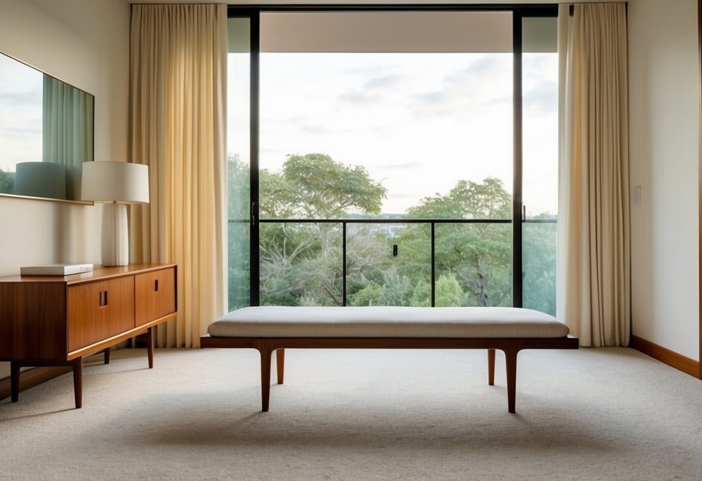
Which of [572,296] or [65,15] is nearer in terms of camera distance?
[65,15]

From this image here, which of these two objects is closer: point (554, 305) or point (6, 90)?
point (6, 90)

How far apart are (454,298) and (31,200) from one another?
12.8 feet

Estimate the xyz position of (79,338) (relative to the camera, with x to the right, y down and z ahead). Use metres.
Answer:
(-1.23, 0.44, 2.68)

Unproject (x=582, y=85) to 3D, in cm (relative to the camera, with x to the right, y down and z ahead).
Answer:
(173, -116, 413)

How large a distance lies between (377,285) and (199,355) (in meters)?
2.71

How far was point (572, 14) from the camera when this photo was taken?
13.7ft

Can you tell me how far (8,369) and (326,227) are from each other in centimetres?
369

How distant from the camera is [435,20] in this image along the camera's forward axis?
5.16 m

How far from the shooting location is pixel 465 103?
7316mm

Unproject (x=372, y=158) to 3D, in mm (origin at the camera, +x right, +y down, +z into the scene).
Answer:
(289, -1088, 7474)

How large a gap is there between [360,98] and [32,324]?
18.1 ft

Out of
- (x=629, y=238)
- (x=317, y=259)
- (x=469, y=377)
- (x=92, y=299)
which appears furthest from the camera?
(x=317, y=259)

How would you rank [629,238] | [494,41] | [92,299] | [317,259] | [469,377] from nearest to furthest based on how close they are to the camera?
1. [92,299]
2. [469,377]
3. [629,238]
4. [494,41]
5. [317,259]

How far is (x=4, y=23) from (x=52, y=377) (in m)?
1.95

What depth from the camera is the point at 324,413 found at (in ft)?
8.68

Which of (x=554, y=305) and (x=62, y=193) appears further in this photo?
(x=554, y=305)

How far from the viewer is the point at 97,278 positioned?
2788mm

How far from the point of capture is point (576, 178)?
4144 millimetres

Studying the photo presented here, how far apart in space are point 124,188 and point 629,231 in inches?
137

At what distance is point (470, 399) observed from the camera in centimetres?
285

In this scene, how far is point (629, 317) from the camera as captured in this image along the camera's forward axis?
13.7ft

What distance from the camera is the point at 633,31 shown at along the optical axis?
4.07 m
